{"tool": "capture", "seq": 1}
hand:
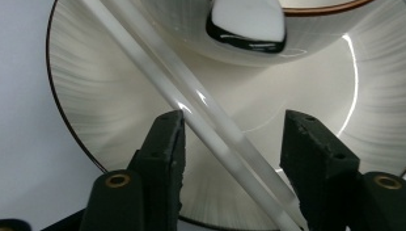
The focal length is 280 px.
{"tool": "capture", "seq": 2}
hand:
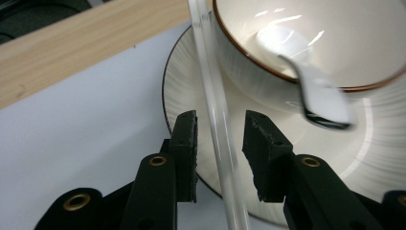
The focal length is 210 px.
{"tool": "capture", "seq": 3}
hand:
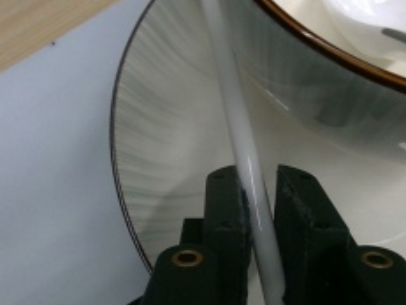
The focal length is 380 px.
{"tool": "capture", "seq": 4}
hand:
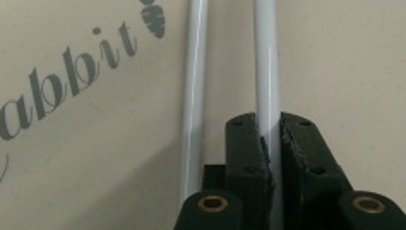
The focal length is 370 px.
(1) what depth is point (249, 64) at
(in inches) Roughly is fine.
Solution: In camera coordinates, point (249, 64) has a depth of 5 in.
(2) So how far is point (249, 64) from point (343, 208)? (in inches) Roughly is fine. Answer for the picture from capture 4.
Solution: As the crow flies, point (249, 64) to point (343, 208) is 3 in.
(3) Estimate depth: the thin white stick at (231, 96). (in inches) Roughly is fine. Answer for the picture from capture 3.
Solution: The thin white stick at (231, 96) is at a depth of 4 in.
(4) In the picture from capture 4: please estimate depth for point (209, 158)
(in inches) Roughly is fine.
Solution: Point (209, 158) appears at a camera distance of 5 in.
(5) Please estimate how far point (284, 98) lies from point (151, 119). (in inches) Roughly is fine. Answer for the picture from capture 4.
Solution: Going straight from point (284, 98) to point (151, 119) covers 2 in.
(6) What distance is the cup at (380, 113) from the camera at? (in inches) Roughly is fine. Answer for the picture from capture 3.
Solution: By my estimate, the cup at (380, 113) is 3 in from the camera.
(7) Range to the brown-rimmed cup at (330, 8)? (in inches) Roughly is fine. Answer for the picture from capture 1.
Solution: In camera coordinates, the brown-rimmed cup at (330, 8) has a depth of 3 in.
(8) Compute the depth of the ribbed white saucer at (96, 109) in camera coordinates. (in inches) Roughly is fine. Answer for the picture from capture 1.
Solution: From the lens, the ribbed white saucer at (96, 109) is about 5 in away.
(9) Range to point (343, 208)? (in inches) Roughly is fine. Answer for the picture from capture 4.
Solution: The depth of point (343, 208) is 3 in.
